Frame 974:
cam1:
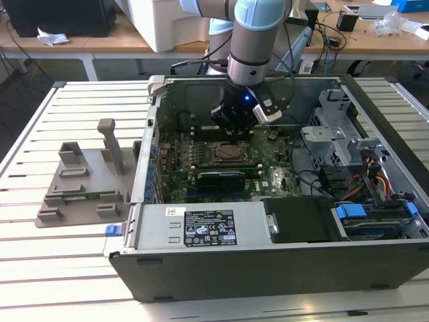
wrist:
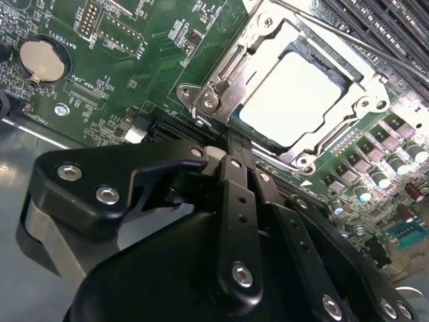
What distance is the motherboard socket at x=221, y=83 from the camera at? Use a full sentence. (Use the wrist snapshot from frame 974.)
The estimated depth of the motherboard socket at x=221, y=83 from the camera is 13.7cm.
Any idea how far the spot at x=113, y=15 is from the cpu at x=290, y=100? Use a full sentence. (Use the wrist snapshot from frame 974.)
Going straight from the spot at x=113, y=15 to the cpu at x=290, y=100 covers 9.6cm.
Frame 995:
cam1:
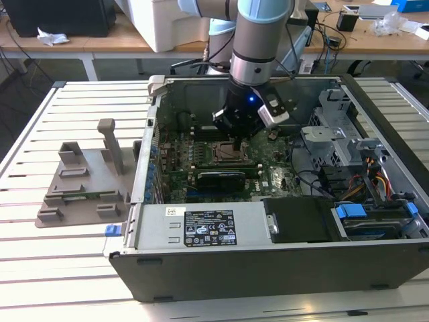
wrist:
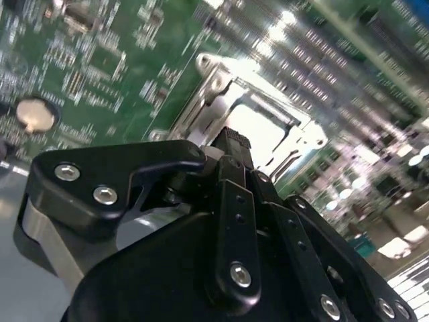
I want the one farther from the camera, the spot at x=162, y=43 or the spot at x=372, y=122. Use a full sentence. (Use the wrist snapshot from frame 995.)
Comparing the spot at x=162, y=43 with the spot at x=372, y=122, the object at greater depth is the spot at x=372, y=122.
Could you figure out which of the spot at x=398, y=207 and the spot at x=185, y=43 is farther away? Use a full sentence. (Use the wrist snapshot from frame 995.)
Measured from the camera, the farther of the spot at x=398, y=207 and the spot at x=185, y=43 is the spot at x=398, y=207.
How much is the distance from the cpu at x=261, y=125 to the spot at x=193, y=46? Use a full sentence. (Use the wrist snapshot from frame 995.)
The distance separating the cpu at x=261, y=125 and the spot at x=193, y=46 is roughly 6.2cm.
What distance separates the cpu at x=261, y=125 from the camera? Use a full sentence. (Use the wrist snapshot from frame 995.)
Measured from the camera, the cpu at x=261, y=125 is 16.7cm away.
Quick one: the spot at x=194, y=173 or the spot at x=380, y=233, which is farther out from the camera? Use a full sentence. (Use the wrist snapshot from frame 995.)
Between the spot at x=380, y=233 and the spot at x=194, y=173, the greater distance from the camera belongs to the spot at x=380, y=233.
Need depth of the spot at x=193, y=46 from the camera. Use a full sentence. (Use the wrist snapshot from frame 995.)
The spot at x=193, y=46 has a depth from the camera of 14.6cm.
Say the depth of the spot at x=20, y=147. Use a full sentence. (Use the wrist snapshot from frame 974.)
Looking through the camera, the spot at x=20, y=147 is about 14.2cm away.
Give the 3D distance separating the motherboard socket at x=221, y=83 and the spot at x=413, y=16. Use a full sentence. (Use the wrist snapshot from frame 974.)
The motherboard socket at x=221, y=83 and the spot at x=413, y=16 are 9.5cm apart.
